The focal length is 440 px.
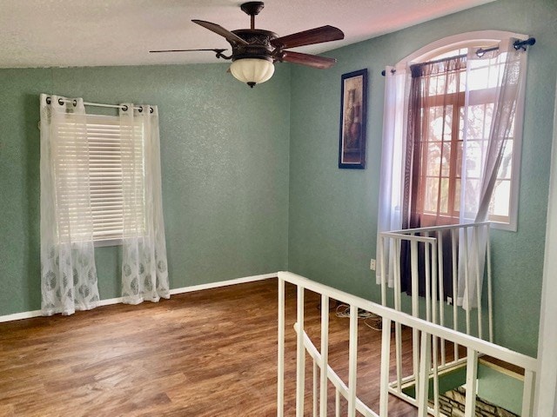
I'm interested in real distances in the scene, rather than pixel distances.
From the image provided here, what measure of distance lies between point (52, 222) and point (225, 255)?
1832 mm

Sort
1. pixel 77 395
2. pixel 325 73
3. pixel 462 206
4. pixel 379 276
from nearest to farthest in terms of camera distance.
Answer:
pixel 77 395, pixel 462 206, pixel 379 276, pixel 325 73

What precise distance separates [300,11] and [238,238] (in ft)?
9.17

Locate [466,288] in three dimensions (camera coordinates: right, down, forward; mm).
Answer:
(1323, 568, 3090)

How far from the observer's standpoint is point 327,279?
15.6 feet

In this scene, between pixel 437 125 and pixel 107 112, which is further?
pixel 107 112

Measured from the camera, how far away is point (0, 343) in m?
3.41

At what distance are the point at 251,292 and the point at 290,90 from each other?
2.38 m

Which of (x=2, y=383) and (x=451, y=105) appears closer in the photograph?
(x=2, y=383)

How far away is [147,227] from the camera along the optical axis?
4.29 metres

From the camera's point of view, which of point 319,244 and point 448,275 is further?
point 319,244

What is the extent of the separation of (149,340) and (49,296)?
3.76ft

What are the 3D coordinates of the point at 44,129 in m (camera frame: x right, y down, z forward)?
(-2.03, -0.69, 3.80)

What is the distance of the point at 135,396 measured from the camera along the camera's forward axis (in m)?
2.68

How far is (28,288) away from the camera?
3939 millimetres

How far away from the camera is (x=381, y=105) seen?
4.00 meters

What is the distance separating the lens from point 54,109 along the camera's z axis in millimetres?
3811

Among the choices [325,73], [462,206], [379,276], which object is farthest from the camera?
[325,73]

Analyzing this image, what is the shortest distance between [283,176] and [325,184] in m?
0.74

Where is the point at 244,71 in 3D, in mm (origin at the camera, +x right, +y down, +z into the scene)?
(-205, -817, 2609)

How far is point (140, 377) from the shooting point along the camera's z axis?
115 inches

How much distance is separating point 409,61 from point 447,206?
1252 mm

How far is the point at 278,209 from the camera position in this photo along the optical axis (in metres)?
5.31
